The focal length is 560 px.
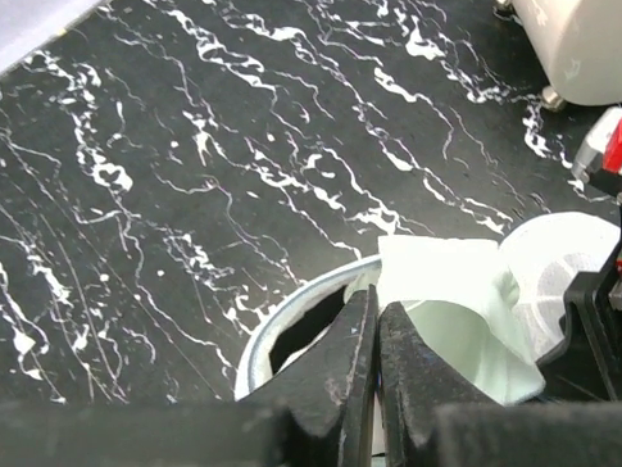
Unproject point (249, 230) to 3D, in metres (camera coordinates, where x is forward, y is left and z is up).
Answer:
(0.490, 0.051, 0.003)

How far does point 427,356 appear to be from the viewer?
3.77 inches

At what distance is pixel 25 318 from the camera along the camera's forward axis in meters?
0.492

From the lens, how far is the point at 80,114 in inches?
22.25

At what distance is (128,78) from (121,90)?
0.015m

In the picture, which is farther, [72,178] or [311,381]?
[72,178]

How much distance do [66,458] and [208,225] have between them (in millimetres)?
471

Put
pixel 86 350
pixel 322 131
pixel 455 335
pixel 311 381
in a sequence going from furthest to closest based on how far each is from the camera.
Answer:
pixel 322 131 → pixel 86 350 → pixel 455 335 → pixel 311 381

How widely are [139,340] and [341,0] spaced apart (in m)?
0.382

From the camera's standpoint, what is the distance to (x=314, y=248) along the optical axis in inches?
18.64

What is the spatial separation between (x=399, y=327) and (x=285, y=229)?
376mm

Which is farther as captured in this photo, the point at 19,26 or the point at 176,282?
the point at 19,26

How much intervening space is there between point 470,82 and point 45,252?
1.347ft

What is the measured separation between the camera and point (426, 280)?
0.168 meters

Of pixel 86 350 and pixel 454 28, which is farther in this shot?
pixel 454 28

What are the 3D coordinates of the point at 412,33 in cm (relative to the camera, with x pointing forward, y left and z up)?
(54.2, -10.1, 19.8)

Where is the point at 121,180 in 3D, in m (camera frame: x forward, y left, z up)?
(0.529, 0.169, 0.048)

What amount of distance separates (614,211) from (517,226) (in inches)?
3.34

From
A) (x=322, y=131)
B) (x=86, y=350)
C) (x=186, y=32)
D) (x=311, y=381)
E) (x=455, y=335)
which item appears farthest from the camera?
(x=186, y=32)

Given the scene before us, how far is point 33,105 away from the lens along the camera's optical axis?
0.579 m

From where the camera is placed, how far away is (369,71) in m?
0.534

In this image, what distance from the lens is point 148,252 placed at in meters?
0.497

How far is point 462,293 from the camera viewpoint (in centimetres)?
17.1
